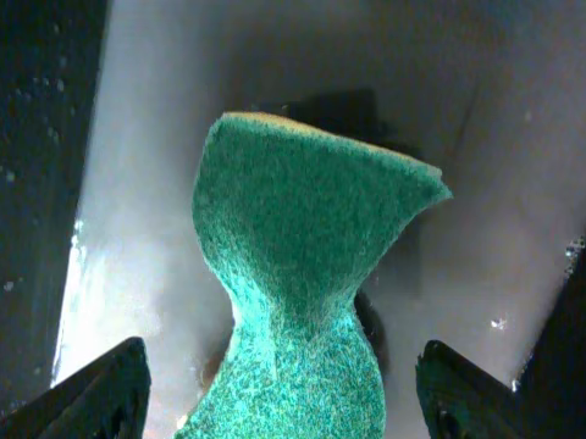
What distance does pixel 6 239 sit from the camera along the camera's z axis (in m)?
0.11

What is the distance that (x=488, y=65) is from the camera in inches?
4.79

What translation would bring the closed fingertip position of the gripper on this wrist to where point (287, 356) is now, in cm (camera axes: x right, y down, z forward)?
(0.2, 0.6, 1.9)

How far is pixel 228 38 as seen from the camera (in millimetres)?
126

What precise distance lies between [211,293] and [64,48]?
0.09 metres

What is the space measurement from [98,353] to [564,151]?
0.18m

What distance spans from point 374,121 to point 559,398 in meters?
0.11

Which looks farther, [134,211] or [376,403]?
[134,211]

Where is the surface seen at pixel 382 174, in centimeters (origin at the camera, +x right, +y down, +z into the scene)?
(2.2, -1.1, 9.8)

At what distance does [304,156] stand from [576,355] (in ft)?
0.35

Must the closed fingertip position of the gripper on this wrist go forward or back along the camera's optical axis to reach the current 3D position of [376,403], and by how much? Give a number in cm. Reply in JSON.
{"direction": "forward", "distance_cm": 2.5}

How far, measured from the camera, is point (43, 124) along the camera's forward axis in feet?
0.38

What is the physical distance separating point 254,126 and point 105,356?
0.202 ft

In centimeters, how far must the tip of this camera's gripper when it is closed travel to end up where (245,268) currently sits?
2.6

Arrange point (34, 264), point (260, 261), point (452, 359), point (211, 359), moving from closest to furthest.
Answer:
point (452, 359) < point (260, 261) < point (34, 264) < point (211, 359)

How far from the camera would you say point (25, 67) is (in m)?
0.10

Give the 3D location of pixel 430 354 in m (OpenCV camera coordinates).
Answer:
(0.031, 0.031, 0.091)

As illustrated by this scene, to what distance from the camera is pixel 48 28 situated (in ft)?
0.35

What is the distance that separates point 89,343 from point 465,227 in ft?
0.48

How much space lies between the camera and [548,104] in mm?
123

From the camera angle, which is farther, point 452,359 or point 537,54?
point 537,54

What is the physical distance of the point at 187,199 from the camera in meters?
0.14

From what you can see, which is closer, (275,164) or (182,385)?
(275,164)

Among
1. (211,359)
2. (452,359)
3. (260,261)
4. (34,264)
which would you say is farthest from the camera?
(211,359)

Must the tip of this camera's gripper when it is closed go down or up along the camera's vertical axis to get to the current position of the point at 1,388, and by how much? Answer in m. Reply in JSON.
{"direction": "down", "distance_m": 0.023}

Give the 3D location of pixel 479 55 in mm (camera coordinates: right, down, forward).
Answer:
(57, -50, 121)

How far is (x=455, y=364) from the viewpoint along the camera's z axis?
8.0 cm
